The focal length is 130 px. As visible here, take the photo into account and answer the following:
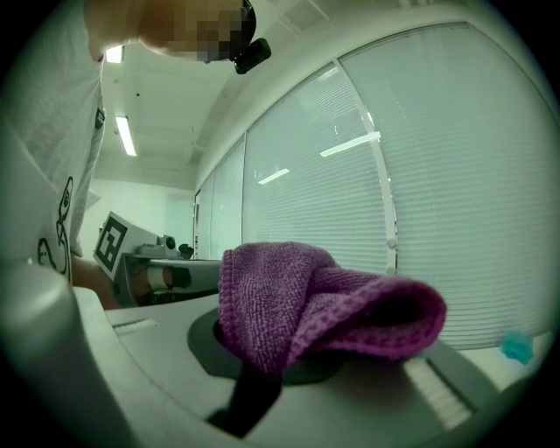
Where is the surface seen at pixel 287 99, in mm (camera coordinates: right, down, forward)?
(84, -1001, 874)

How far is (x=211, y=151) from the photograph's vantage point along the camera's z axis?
2.41 meters

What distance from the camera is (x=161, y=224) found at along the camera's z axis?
2903 millimetres

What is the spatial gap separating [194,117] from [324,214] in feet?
9.81

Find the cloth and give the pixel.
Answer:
(325, 303)

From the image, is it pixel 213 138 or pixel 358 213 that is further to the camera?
pixel 213 138

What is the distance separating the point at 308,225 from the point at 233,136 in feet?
5.46

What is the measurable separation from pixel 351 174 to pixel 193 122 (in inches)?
121.95

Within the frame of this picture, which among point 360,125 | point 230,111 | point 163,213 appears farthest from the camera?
point 163,213

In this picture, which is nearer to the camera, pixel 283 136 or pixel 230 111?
pixel 283 136

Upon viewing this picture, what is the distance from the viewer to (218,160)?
6.374 feet

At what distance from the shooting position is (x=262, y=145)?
3.504 ft

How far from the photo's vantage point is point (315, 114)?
678 millimetres

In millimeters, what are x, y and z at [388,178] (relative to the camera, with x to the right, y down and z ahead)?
(436, -159, 414)

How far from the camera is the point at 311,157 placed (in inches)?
27.43

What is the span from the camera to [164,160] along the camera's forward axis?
295.5 centimetres

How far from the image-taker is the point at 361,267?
0.48 meters

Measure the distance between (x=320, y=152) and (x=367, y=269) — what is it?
0.61 metres
